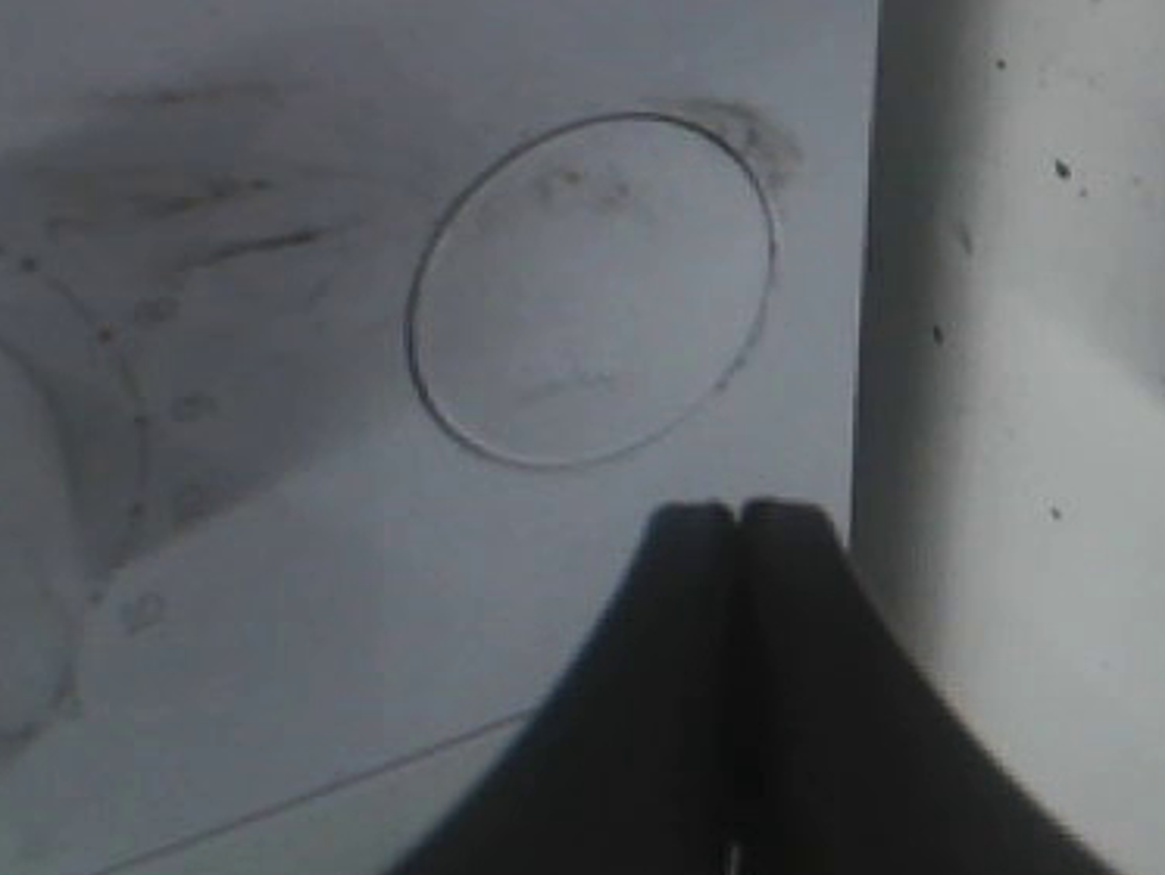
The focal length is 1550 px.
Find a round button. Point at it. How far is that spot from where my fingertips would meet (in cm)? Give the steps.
Where the fingertips would meet: pixel (737, 617), depth ~ 12.0 cm
Round button: pixel (591, 289), depth ~ 13.9 cm
Forward = object depth - fingertip depth = 13.9 - 12.0 = 1.9 cm
Right of the fingertips ~ -1.3 cm
Down from the fingertips ~ -2.4 cm
Total distance = sqrt(forward**2 + right**2 + down**2) = sqrt(1.9**2 + (-1.3)**2 + (-2.4)**2) = 3.3 cm
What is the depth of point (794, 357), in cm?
15.4
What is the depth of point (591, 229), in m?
0.136
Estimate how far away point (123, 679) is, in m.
0.132
